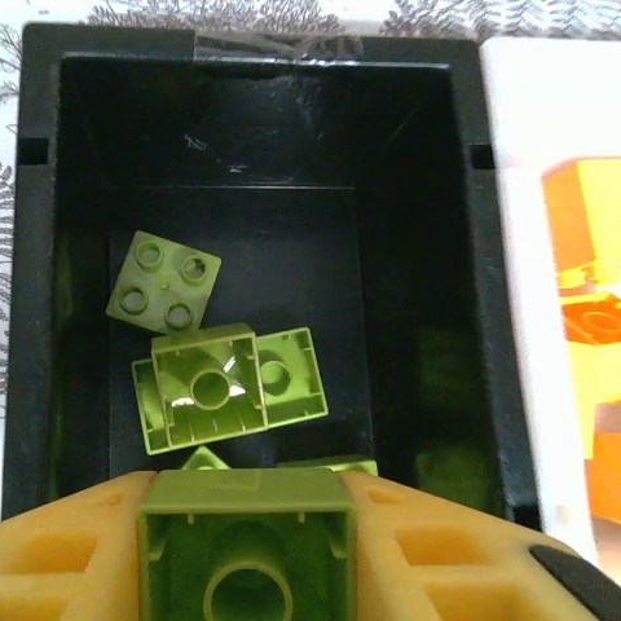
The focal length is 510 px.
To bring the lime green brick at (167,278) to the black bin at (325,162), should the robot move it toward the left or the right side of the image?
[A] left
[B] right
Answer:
[B]
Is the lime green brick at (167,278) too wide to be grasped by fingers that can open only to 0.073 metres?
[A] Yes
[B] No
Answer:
[B]
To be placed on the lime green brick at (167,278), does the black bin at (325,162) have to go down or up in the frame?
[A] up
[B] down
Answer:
[B]
